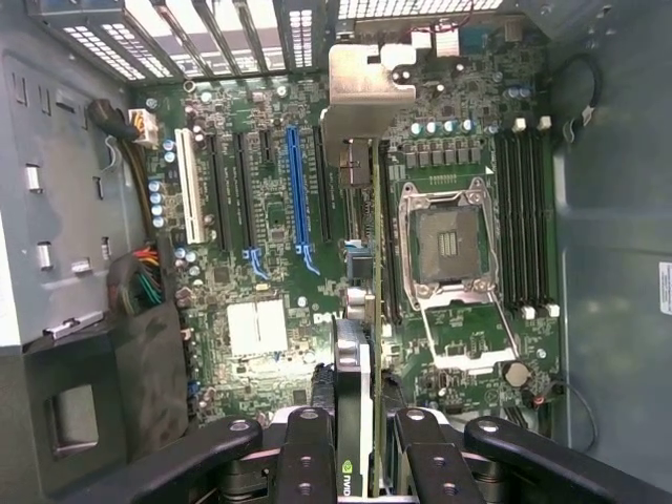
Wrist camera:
### Camera distance of point (180, 366) in meters?
0.299 m.

### If I'm looking through this camera, how far away is point (124, 345) in meters?
0.224 m.

### what depth is point (277, 313) at
Report lengths in meters.
0.328 m.

### I need to know if the motherboard at (264, 326) is closer than 0.2 m to the camera. (Y/N)
N.

### How far back from the lens is point (545, 169) in meters?
0.332 m.

### what depth is point (159, 255) at
Report lengths in meters.
0.302 m.

### I'd like the distance from the camera to point (484, 240). Report lengths in meters.
0.334 m.

### Depth to point (501, 59), please. Report lengths in meters.
0.325 m.

